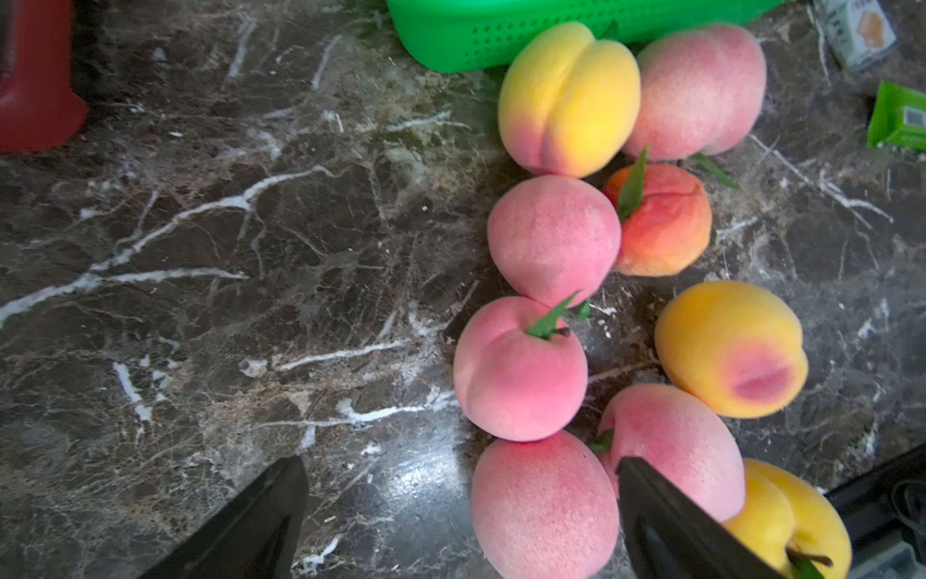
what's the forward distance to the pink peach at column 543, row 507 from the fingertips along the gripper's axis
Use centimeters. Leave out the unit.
4

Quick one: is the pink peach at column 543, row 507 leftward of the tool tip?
nope

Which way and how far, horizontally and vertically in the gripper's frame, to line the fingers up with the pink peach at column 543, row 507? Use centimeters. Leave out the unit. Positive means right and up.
[4, -8]

